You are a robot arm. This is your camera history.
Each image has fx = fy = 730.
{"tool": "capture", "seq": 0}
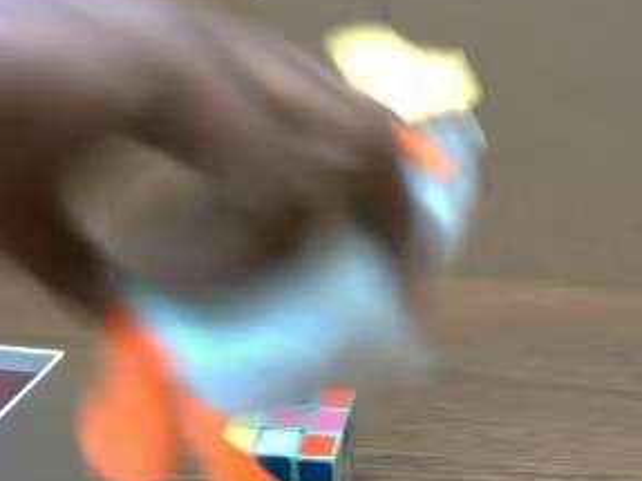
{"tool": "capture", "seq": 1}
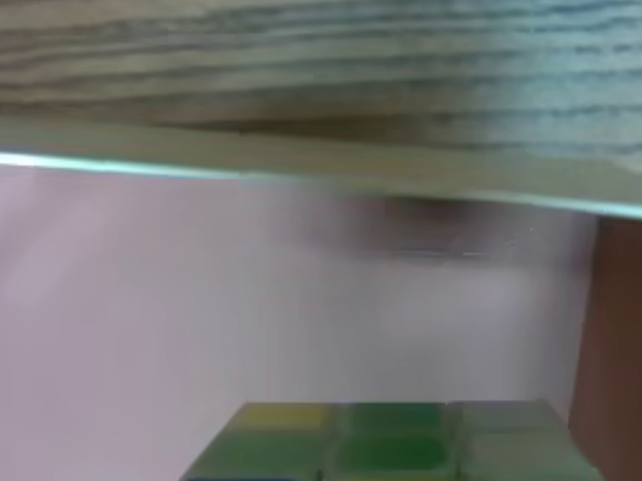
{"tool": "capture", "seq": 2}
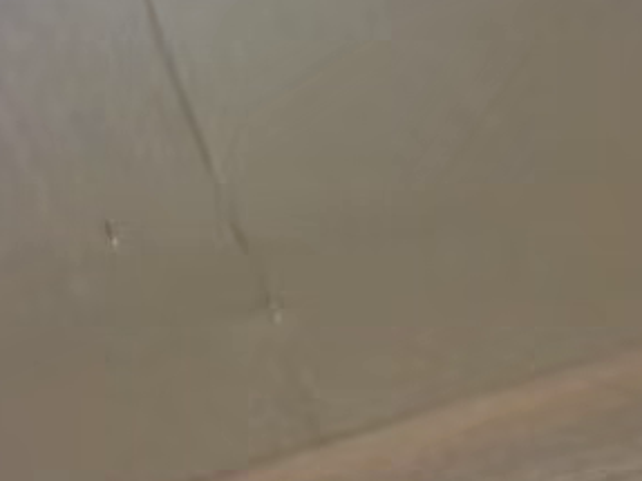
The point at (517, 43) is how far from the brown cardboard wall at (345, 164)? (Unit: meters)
0.164
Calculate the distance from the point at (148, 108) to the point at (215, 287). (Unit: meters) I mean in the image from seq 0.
0.042
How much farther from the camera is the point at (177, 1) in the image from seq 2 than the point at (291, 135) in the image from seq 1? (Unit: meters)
0.366
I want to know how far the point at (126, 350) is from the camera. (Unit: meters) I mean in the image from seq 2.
0.638
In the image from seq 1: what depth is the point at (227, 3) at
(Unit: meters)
0.205
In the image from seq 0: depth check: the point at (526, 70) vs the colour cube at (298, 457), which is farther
point at (526, 70)
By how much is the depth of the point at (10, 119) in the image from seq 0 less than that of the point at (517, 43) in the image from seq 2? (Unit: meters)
0.424
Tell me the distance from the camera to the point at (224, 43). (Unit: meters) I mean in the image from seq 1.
0.207
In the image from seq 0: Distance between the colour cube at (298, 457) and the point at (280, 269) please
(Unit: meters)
0.184
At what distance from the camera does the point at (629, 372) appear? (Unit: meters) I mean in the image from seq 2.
0.577
